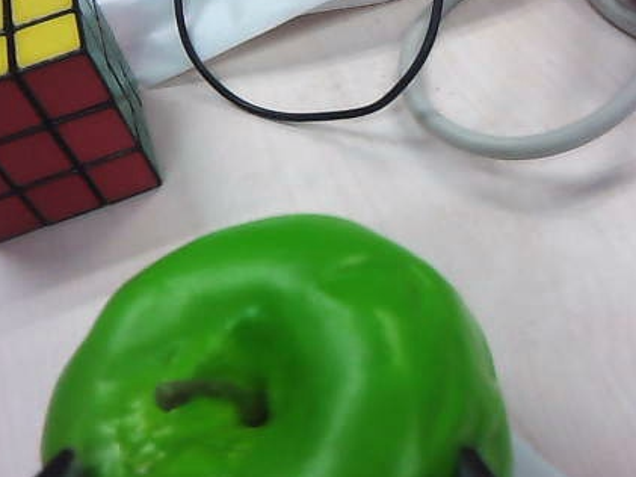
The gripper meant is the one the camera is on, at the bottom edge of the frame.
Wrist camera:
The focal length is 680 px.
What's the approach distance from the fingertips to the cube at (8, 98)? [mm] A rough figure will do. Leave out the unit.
105
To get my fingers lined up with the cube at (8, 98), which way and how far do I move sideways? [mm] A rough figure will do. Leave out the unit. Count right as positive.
-79
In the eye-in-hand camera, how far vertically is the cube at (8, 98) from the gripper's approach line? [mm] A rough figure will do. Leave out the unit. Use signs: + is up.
+8
